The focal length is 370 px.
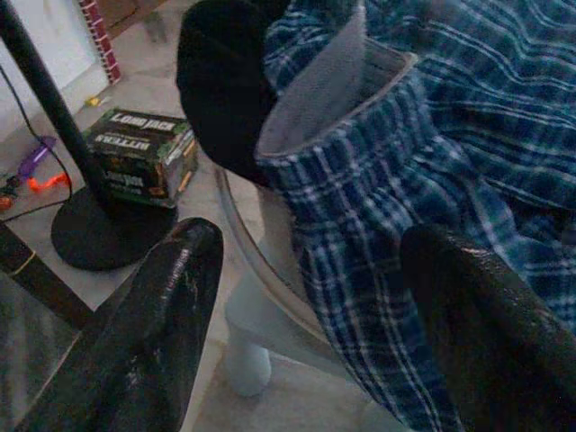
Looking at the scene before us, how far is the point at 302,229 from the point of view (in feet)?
0.411

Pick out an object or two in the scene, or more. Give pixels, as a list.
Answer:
- clear hanger (247,236)

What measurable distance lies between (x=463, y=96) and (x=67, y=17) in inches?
51.32

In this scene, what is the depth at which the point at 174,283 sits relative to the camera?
0.067 m

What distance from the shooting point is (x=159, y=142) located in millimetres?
901

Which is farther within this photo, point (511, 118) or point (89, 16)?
point (89, 16)

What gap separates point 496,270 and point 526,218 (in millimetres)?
80

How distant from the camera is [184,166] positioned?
3.129 feet

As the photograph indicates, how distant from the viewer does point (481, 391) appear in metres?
0.065

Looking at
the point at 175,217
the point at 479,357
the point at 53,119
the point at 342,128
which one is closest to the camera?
the point at 479,357

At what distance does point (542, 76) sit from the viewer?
154 millimetres

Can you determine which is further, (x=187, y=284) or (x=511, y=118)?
(x=511, y=118)

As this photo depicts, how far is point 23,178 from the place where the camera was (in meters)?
0.967

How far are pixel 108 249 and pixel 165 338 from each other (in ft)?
2.899

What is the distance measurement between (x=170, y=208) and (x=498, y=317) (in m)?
0.924

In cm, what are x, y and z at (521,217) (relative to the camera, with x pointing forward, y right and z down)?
(13.3, 8.4, 0.1)

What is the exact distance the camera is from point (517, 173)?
13.6 centimetres

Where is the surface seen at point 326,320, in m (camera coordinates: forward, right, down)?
(0.133, 0.013, 0.038)
